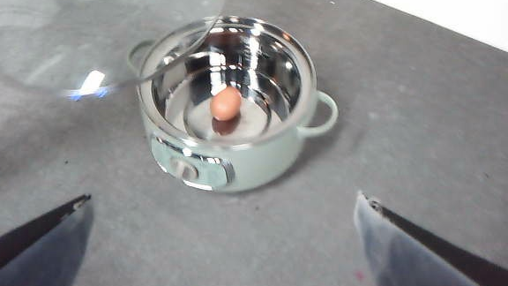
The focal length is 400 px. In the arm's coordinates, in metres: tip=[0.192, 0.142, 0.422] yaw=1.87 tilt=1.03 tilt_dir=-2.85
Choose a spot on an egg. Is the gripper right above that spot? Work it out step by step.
Egg: at (227, 105)
Going straight down, the gripper lands: below the image
Offset right in the image ≈ -0.001 m
Offset up in the image ≈ 0.316 m
Image right, in the arm's axes = (cos(yaw), sin(yaw)) = (cos(1.87), sin(1.87)) = (-0.295, 0.956)
Image up, in the arm's axes = (-sin(yaw), cos(yaw)) = (-0.956, -0.295)
Move = offset right · image right + offset up · image up = -0.001 · (-0.295, 0.956) + 0.316 · (-0.956, -0.295) = (-0.302, -0.094) m
New position = tip + move = (0.192, 0.142) + (-0.302, -0.094) = (-0.110, 0.048) m
Length of the move = √((-0.302)² + (-0.094)²) = 0.316 m
Lined up (within 0.02 m)? 0.316 ≥ 0.02, so no
